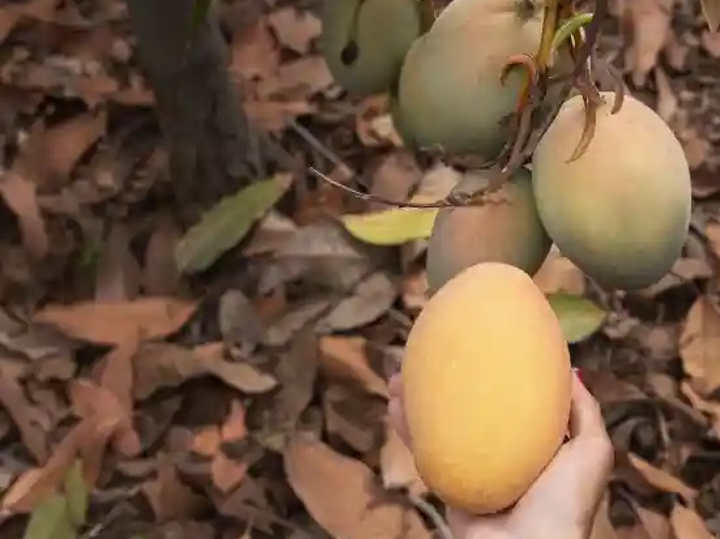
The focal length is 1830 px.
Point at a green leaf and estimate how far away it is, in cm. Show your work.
Position in the image: (228, 223)
Edge pixels: (178, 265), (288, 174)
Size in the image = sqrt((288 - 178)^2 + (265 - 174)^2) = 143 px
Actual size ≈ 13.3 cm
Distance = focal length * actual size / size in the image = 1830 * 13.3 / 143 = 170.2 cm
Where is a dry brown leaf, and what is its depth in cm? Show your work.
Position in the image: (119, 319)
Edge pixels: (34, 321), (194, 313)
Size in the image = sqrt((194 - 34)^2 + (321 - 313)^2) = 160 px
Actual size ≈ 14.6 cm
Distance = focal length * actual size / size in the image = 1830 * 14.6 / 160 = 167.0 cm
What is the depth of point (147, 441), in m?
1.59
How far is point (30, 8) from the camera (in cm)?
206.1
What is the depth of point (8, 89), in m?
1.95
